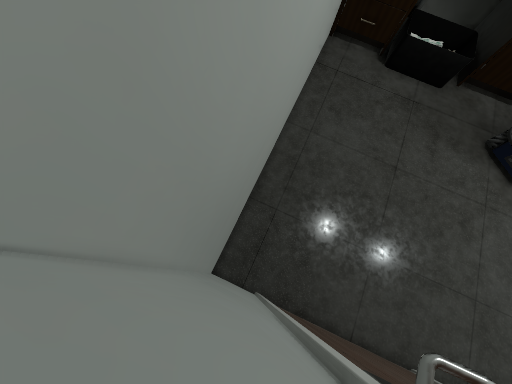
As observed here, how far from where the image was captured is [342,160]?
60.55 inches

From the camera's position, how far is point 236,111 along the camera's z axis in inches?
17.39

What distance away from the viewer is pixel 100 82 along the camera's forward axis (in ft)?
0.48

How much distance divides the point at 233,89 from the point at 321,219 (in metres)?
1.15

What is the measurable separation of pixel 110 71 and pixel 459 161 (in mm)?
2069

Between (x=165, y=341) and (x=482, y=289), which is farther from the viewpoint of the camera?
(x=482, y=289)

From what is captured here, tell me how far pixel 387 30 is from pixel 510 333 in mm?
2005

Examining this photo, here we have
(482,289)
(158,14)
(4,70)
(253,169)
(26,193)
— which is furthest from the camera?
(482,289)

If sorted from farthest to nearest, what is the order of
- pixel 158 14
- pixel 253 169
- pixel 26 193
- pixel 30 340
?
pixel 253 169
pixel 158 14
pixel 26 193
pixel 30 340

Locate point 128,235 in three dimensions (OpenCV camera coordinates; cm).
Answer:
(-14.0, 4.8, 26.1)

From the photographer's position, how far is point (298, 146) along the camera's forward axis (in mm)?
1547

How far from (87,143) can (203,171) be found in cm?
25.4

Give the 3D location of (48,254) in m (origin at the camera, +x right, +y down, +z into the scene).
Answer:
(-0.145, 0.044, 0.167)

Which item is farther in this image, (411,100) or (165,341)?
(411,100)

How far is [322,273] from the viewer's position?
1294 millimetres

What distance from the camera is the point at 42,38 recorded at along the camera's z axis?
109 mm

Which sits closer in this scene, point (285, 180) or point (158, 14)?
point (158, 14)

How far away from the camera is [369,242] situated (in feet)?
4.50

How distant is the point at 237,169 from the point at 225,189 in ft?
0.26

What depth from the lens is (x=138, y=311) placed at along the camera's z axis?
142mm

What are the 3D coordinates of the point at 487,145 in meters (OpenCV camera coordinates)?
(1.623, -0.326, 1.670)

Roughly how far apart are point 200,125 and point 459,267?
1704 mm

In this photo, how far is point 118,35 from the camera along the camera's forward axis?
0.14 m
